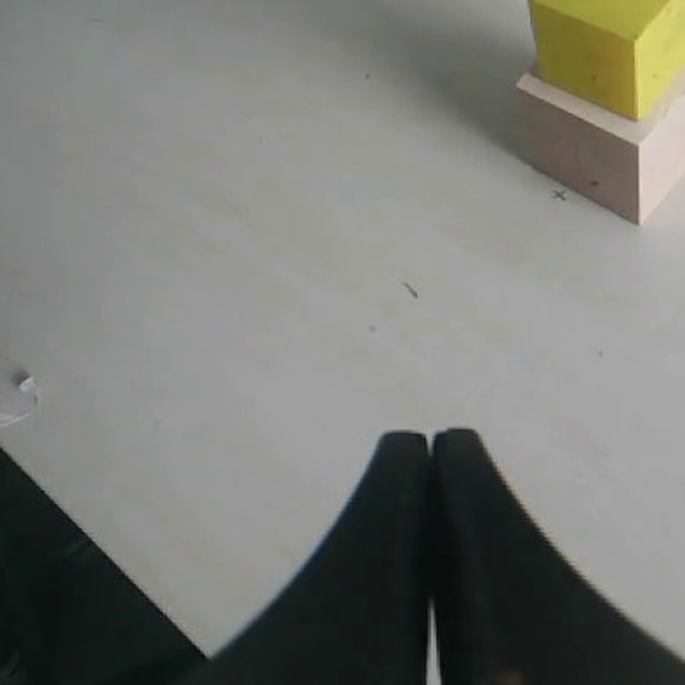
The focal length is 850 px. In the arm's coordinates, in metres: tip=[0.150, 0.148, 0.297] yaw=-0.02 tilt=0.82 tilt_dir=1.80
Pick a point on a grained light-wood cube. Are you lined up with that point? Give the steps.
Grained light-wood cube: pixel (618, 160)
Going straight down, the gripper lands at: (582, 612)
Gap right in the image ≈ 0.037 m
Gap up in the image ≈ 0.218 m
Image right, in the arm's axes = (cos(yaw), sin(yaw)) = (cos(-0.02), sin(-0.02)) = (1.000, -0.020)
Image up, in the arm's axes = (-sin(yaw), cos(yaw)) = (0.020, 1.000)
Move = gap right · image right + gap up · image up = 0.037 · (1.000, -0.020) + 0.218 · (0.020, 1.000) = (0.041, 0.217) m
Target = tip + move = (0.150, 0.148) + (0.041, 0.217) = (0.191, 0.365) m
Distance to move = √(0.041² + 0.217²) = 0.221 m
Lined up (within 0.02 m)? 0.221 ≥ 0.02, so no
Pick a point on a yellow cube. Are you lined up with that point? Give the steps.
Yellow cube: pixel (618, 37)
Going straight down, the gripper lands at: (582, 612)
Gap right in the image ≈ 0.039 m
Gap up in the image ≈ 0.233 m
Image right, in the arm's axes = (cos(yaw), sin(yaw)) = (cos(-0.02), sin(-0.02)) = (1.000, -0.020)
Image up, in the arm's axes = (-sin(yaw), cos(yaw)) = (0.020, 1.000)
Move = gap right · image right + gap up · image up = 0.039 · (1.000, -0.020) + 0.233 · (0.020, 1.000) = (0.044, 0.232) m
Target = tip + move = (0.150, 0.148) + (0.044, 0.232) = (0.194, 0.380) m
Distance to move = √(0.044² + 0.232²) = 0.236 m
Lined up (within 0.02 m)? 0.236 ≥ 0.02, so no
